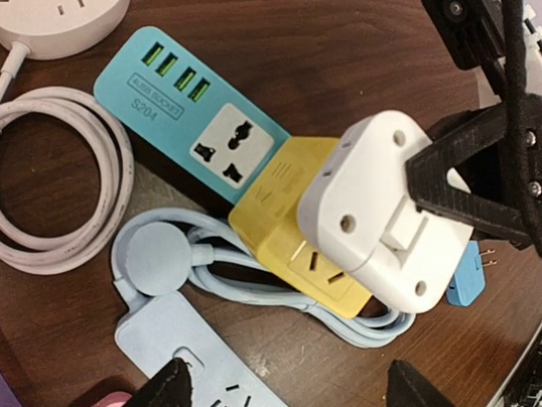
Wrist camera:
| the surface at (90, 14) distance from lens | 15.5 cm |
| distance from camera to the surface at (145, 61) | 16.5 cm |
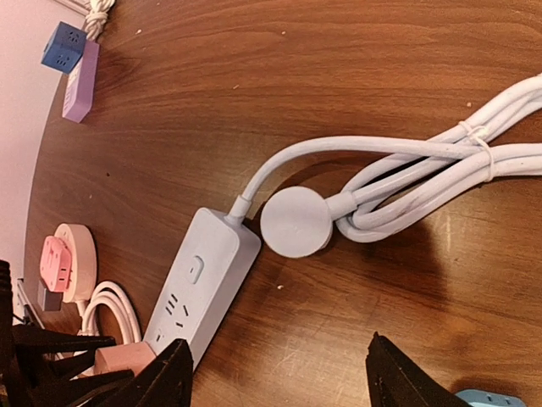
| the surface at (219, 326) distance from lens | 19.8 cm |
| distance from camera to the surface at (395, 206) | 13.8 cm |
